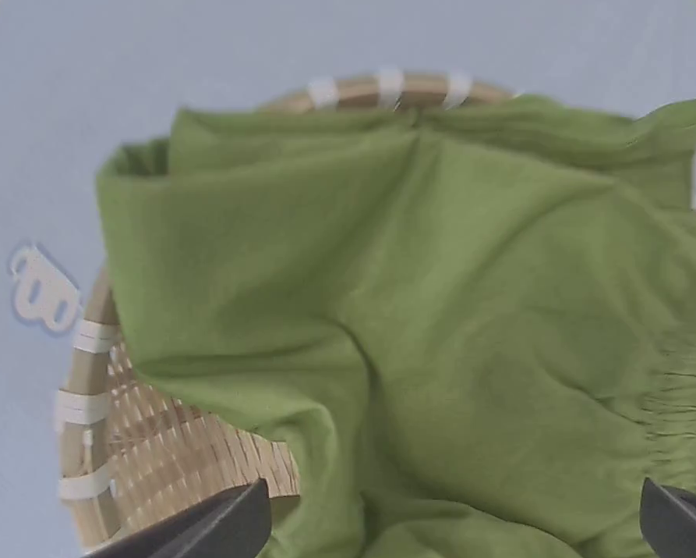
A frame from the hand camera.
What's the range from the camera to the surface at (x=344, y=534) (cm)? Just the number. 12
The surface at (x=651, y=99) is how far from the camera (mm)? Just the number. 250
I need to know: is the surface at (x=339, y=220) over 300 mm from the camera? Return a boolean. False
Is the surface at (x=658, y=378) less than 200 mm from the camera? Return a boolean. True
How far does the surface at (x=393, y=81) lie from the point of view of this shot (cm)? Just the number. 14
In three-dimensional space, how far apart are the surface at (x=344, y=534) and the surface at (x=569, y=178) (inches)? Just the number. 6
